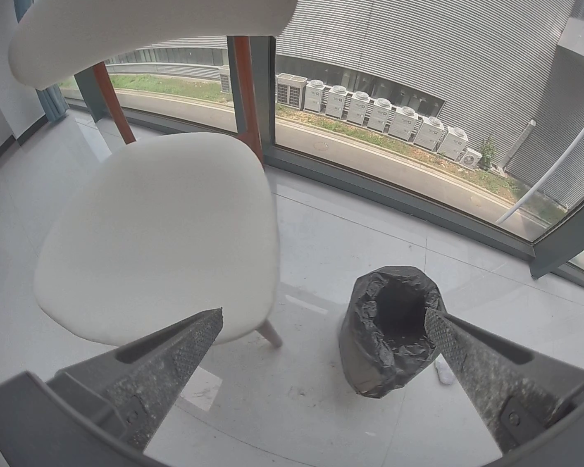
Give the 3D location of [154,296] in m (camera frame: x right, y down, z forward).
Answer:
(-0.152, 0.071, 0.216)

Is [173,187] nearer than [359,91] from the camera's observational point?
Yes

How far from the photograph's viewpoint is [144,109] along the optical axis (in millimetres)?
1076

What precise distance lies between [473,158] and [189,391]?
114.2cm

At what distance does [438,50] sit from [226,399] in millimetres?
1097

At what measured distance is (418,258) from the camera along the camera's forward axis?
2.343 feet

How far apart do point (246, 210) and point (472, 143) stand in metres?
0.739

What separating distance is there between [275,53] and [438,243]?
0.937 meters

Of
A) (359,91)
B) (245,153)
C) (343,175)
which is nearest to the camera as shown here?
(245,153)

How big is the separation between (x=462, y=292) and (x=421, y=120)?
25.11 inches

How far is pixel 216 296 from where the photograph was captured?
22.3cm

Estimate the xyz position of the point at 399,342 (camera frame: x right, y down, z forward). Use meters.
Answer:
(0.213, 0.229, 0.384)

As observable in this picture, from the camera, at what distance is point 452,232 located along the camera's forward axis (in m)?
0.770

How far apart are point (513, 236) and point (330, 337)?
96.0cm

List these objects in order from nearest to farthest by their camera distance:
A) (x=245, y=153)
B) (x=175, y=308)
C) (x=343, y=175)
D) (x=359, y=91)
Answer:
(x=175, y=308) < (x=245, y=153) < (x=359, y=91) < (x=343, y=175)

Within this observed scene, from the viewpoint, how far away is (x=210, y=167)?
318 millimetres

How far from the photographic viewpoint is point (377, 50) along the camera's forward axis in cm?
44.7

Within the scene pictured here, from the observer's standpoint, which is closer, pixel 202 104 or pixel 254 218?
pixel 254 218

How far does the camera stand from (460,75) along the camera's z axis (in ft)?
1.265

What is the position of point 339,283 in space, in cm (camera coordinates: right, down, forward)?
(15.1, 16.2, 67.1)

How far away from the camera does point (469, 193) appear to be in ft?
2.195

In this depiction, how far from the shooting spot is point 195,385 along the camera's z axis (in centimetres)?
50.7
